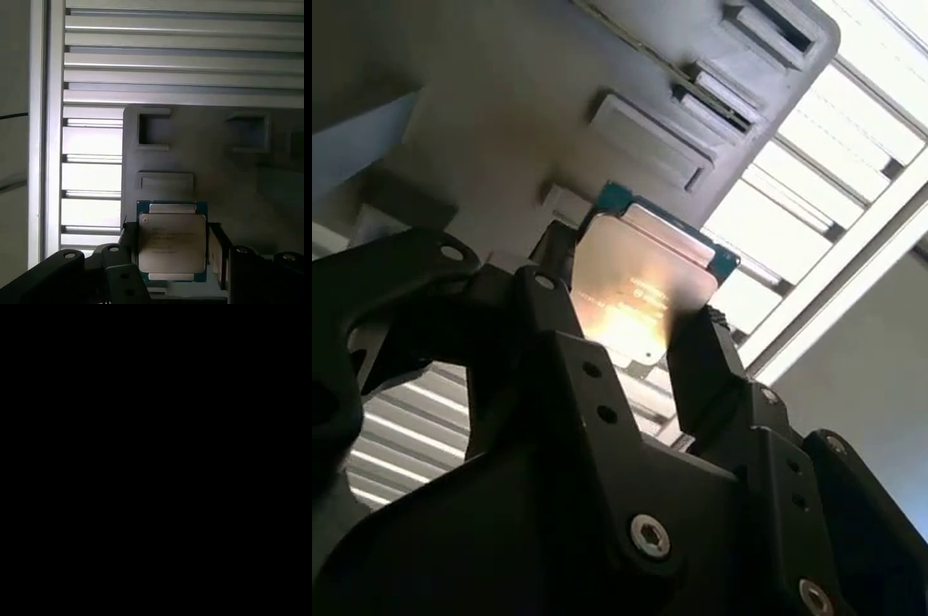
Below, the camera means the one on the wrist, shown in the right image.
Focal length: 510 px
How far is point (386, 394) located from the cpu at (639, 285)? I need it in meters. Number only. 0.250
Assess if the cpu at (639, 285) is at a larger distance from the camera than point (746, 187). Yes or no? no
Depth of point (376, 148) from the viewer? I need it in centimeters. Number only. 20.4
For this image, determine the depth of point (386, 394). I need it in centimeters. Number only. 32.5
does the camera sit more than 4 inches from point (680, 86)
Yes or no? yes
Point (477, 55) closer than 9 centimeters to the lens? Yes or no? no
